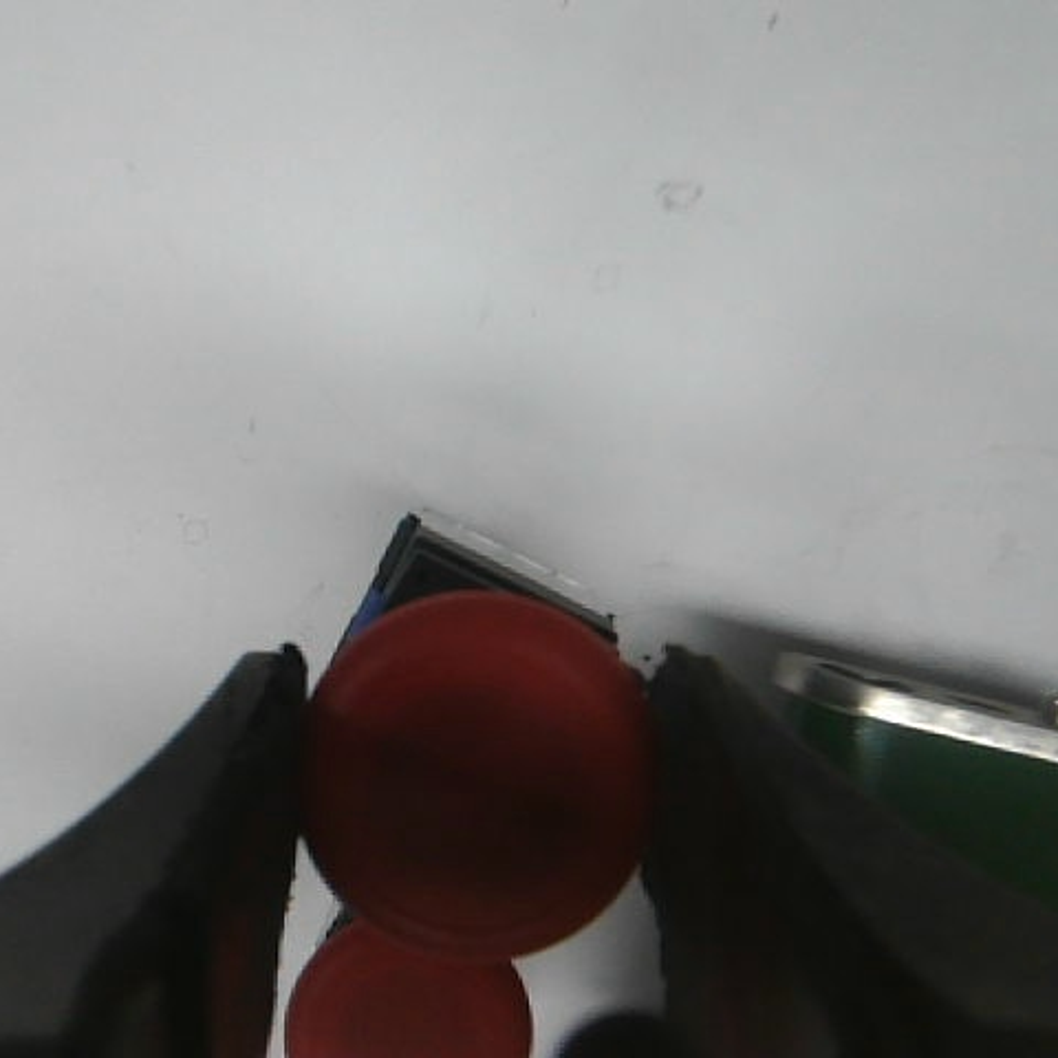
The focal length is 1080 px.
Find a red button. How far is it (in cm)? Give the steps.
Location: (479, 761)
Endpoints: (478, 594), (478, 959)
Size in pixels = 959 - 594 = 365 px
Actual size: about 3.9 cm
Depth = focal length * actual size / size in pixels = 1080 * 3.9 / 365 = 11.5 cm
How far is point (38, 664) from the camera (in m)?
0.234
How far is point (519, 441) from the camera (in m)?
0.234
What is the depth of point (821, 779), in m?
0.094
